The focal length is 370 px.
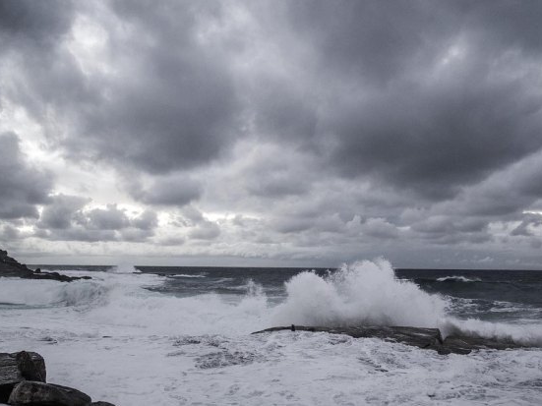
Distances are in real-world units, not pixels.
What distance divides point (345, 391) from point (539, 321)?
16.7 metres

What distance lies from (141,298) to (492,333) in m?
20.1

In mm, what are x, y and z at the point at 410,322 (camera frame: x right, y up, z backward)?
(5863, -5071, -15687)

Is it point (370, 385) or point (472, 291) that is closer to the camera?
point (370, 385)

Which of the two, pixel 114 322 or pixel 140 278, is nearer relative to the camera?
pixel 114 322

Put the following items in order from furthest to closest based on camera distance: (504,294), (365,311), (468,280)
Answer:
(468,280) > (504,294) > (365,311)

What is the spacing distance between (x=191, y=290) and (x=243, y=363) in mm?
31512

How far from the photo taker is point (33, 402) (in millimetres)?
5030

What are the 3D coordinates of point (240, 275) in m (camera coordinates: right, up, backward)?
(-6.62, -15.80, -79.53)

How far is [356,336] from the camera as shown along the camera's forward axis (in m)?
12.1

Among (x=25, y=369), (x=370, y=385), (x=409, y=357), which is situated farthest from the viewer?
(x=409, y=357)

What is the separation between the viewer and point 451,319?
52.6 feet

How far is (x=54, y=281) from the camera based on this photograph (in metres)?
36.7

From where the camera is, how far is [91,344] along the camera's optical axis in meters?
11.0

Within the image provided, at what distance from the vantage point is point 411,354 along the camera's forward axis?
10345 millimetres

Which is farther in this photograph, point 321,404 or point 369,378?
point 369,378

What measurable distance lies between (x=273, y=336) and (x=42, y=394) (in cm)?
804

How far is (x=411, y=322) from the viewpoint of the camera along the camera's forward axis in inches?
617

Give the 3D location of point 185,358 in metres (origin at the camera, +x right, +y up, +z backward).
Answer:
(-2.21, -4.02, -9.48)

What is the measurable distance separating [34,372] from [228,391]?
3438 millimetres

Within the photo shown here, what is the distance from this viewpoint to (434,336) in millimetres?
12151

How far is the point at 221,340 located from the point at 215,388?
4672mm

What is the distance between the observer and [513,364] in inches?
385
